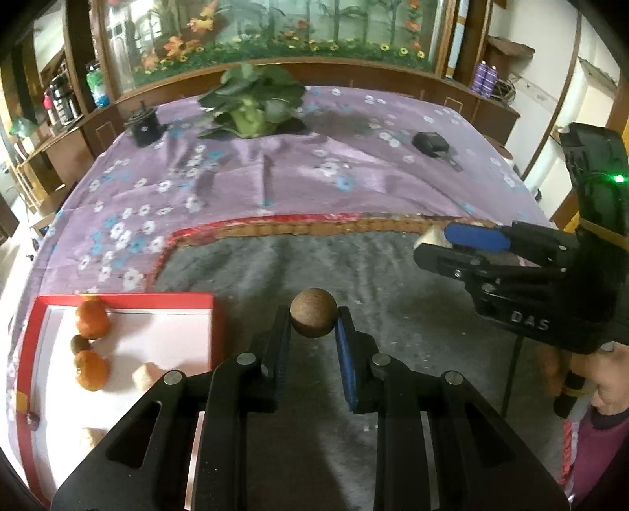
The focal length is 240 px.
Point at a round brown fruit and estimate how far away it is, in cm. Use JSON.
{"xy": [313, 317], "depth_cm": 10.5}
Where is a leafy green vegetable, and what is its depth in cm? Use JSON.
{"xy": [251, 102], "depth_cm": 28.0}
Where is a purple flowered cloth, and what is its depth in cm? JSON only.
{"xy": [275, 165], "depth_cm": 28.5}
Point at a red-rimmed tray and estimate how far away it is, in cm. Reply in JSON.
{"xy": [125, 309], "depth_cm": 16.0}
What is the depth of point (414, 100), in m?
0.476
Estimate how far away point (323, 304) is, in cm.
10.8
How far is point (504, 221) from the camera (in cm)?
25.3
